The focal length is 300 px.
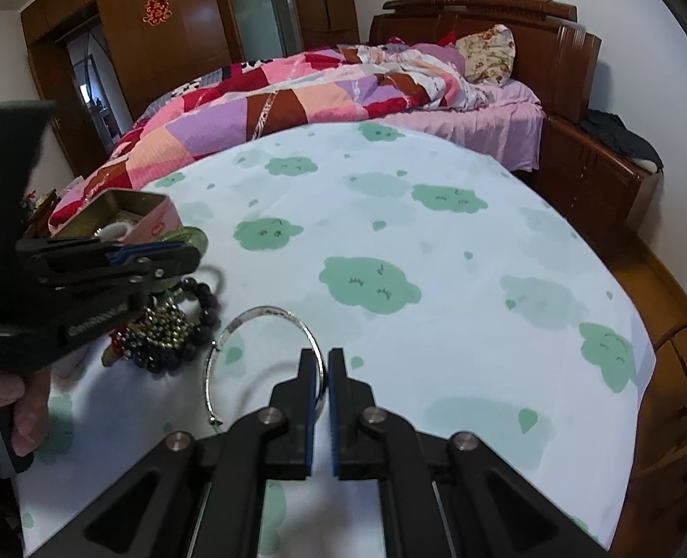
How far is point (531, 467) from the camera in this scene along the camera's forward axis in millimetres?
101

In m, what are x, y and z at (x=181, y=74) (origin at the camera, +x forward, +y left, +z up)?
(2.182, 1.616, 2.145)

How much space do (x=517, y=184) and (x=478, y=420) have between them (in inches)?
9.54

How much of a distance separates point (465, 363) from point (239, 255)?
0.189 metres

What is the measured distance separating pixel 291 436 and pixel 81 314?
9.2 cm

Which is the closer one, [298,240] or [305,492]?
[305,492]

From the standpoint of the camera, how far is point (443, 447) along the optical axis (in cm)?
6.8

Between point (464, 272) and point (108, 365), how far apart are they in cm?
27.7

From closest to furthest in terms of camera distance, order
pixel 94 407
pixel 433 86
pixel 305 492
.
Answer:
1. pixel 305 492
2. pixel 94 407
3. pixel 433 86

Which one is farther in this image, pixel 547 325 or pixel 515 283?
pixel 515 283

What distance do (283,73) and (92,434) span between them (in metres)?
1.234

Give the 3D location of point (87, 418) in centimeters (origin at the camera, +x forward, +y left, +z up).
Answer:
(13.6, 18.4, -10.2)

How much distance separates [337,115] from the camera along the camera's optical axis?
0.821 metres

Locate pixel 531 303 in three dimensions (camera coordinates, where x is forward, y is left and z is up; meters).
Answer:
(0.169, -0.126, -0.016)

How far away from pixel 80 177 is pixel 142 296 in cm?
339.6

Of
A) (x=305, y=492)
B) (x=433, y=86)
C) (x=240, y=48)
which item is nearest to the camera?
(x=305, y=492)

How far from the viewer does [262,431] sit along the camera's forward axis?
70 millimetres

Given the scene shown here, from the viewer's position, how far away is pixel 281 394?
3.54 inches

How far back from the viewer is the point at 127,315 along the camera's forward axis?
0.109 m

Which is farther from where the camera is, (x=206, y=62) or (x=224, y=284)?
(x=206, y=62)

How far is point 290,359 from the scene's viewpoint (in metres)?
0.168

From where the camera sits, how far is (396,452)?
6.2 centimetres

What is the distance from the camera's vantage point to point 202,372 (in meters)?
0.165
